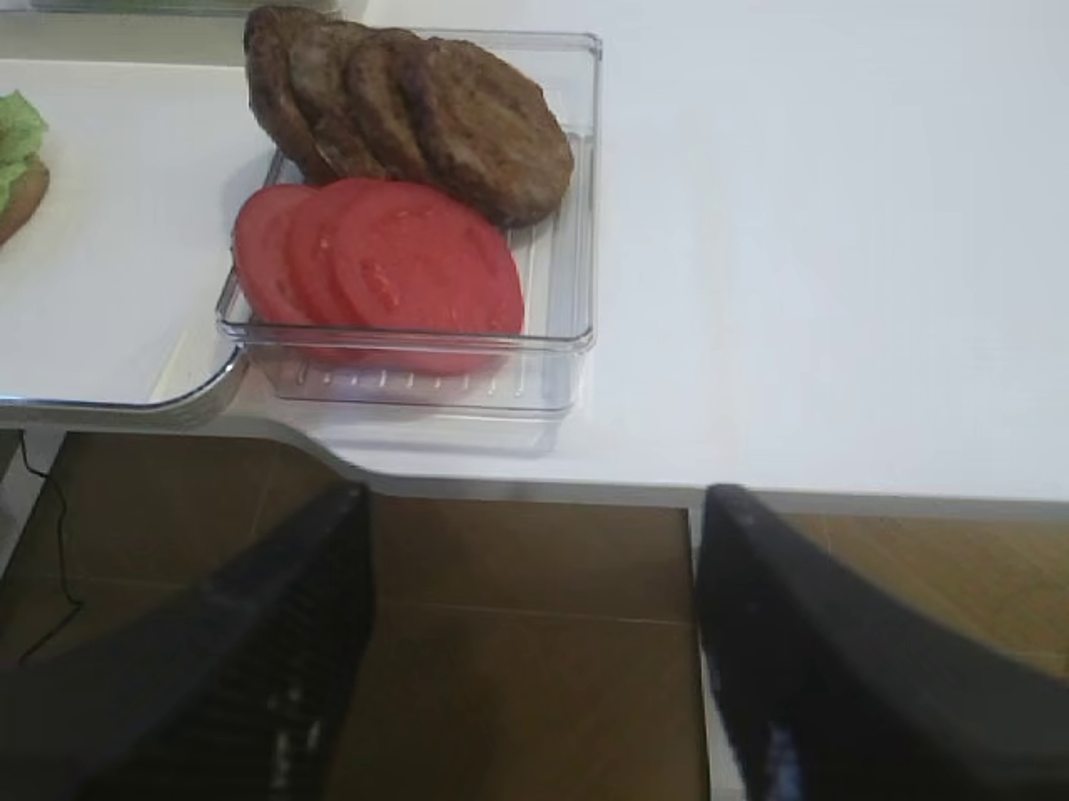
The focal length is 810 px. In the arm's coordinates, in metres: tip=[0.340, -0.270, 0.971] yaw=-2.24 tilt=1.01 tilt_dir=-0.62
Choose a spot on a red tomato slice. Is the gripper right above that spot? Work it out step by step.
Red tomato slice: pixel (418, 259)
Where the gripper would land: (576, 756)
Offset right in the image: about -0.055 m
Offset up in the image: about 0.172 m
Image right, in the arm's axes = (cos(yaw), sin(yaw)) = (cos(-2.24), sin(-2.24)) = (-0.620, -0.784)
Image up, in the arm's axes = (-sin(yaw), cos(yaw)) = (0.784, -0.620)
Move = offset right * image right + offset up * image up = -0.055 * (-0.620, -0.784) + 0.172 * (0.784, -0.620) = (0.169, -0.064) m
Target = tip + move = (0.340, -0.270) + (0.169, -0.064) = (0.509, -0.334) m
Length of the move = sqrt(0.169^2 + (-0.064)^2) = 0.181 m
Lined up (within 0.02 m)? 0.181 >= 0.02, so no
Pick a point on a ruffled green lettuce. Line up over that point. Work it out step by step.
Ruffled green lettuce: pixel (24, 125)
Where the gripper would land: (576, 756)
Offset right in the image: about -0.246 m
Offset up in the image: about 0.266 m
Image right, in the arm's axes = (cos(yaw), sin(yaw)) = (cos(-2.24), sin(-2.24)) = (-0.620, -0.784)
Image up, in the arm's axes = (-sin(yaw), cos(yaw)) = (0.784, -0.620)
Move = offset right * image right + offset up * image up = -0.246 * (-0.620, -0.784) + 0.266 * (0.784, -0.620) = (0.361, 0.028) m
Target = tip + move = (0.340, -0.270) + (0.361, 0.028) = (0.701, -0.242) m
Length of the move = sqrt(0.361^2 + 0.028^2) = 0.362 m
Lined up to begin with (within 0.02 m)? 0.362 >= 0.02, so no
